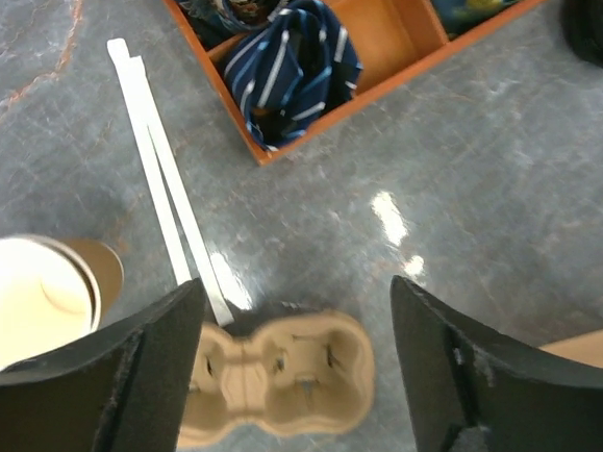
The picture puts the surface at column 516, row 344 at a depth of 8.6 centimeters.
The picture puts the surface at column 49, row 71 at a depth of 33.7 centimeters.
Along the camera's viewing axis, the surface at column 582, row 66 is 38.2 centimeters out.
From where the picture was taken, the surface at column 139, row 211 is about 35.4 centimeters away.
